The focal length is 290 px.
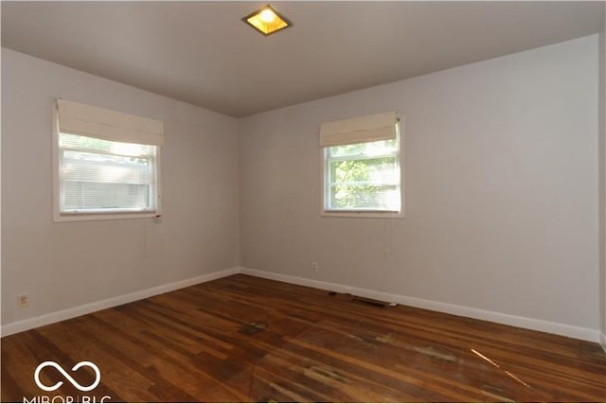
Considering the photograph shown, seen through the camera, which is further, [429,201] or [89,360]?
[429,201]

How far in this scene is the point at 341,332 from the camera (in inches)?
106

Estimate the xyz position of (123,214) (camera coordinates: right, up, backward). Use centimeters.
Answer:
(-213, -15, -350)

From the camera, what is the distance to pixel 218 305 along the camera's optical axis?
341cm

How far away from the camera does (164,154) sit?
388 centimetres

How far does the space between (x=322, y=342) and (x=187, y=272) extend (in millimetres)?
2472

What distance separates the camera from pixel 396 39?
2525mm

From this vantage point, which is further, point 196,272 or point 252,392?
point 196,272

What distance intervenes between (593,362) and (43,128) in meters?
5.09

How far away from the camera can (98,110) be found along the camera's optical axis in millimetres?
3221

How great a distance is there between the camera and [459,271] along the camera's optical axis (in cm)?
308

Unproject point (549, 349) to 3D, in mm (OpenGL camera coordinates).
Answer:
(1971, -1180, -2354)

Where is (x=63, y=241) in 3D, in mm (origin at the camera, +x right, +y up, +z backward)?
(-2445, -407, -3012)

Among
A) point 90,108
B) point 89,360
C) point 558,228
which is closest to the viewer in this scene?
point 89,360

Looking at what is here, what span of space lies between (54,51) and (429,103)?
3.73 meters

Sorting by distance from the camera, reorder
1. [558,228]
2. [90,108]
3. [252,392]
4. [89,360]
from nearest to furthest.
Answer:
[252,392], [89,360], [558,228], [90,108]

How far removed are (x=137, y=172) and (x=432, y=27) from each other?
11.5 feet

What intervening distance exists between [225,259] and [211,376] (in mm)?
2824

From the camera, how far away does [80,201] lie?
317 centimetres

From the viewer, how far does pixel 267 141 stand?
459 cm

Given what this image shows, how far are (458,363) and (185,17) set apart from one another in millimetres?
3277

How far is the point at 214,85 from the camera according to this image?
3516mm

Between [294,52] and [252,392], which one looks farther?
[294,52]
